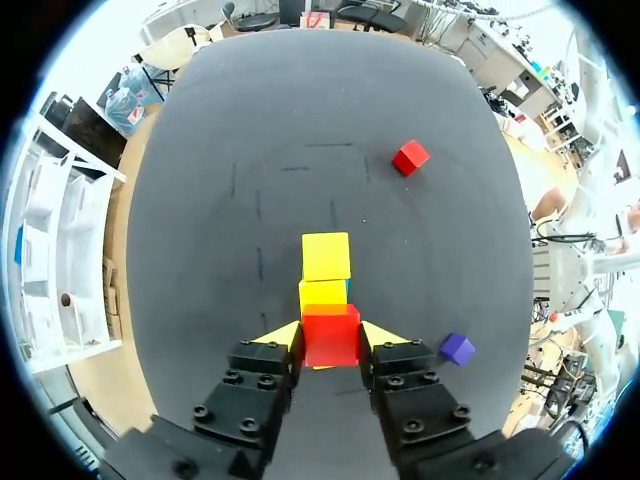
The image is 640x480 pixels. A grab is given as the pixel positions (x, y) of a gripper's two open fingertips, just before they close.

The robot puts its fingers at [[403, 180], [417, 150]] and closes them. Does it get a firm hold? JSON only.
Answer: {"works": true}

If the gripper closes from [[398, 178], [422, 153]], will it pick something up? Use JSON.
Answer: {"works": true}

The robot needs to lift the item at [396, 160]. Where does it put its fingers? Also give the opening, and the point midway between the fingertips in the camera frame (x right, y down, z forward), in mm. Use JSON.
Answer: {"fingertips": [[389, 140], [429, 179]], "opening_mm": 73, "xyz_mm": [103, -109, 243]}

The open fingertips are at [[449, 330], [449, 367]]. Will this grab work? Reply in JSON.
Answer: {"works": true}

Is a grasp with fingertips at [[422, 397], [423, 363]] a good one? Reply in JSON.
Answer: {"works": false, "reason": "misses"}

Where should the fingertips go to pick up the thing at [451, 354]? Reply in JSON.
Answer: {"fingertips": [[440, 363], [466, 333]]}

